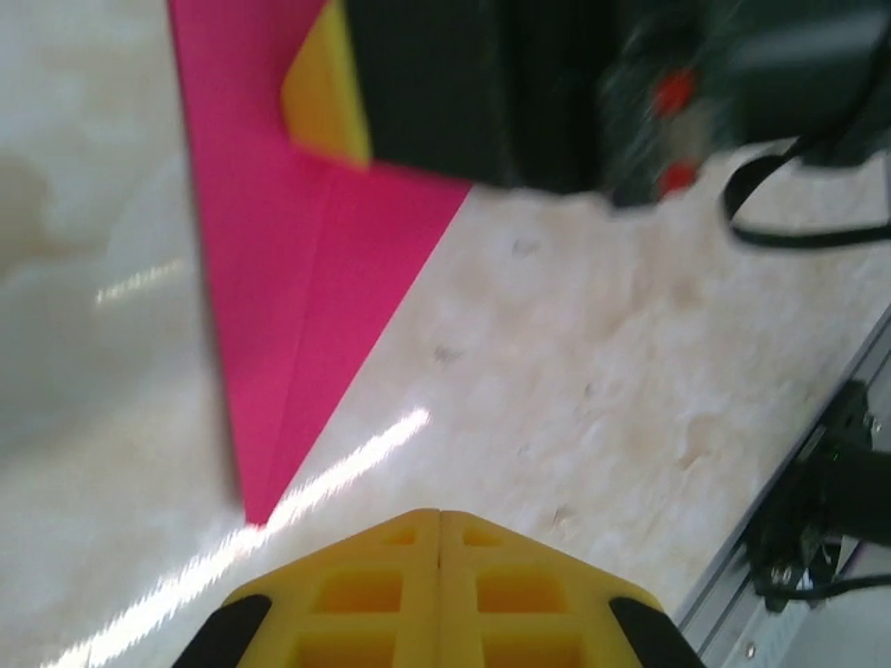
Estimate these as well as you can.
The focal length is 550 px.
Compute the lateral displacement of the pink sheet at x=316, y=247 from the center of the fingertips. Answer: left: 0.034 m
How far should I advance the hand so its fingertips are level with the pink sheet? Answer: 0.076 m
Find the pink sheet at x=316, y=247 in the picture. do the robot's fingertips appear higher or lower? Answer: lower
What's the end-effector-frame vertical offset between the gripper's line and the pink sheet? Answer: up: 0.029 m
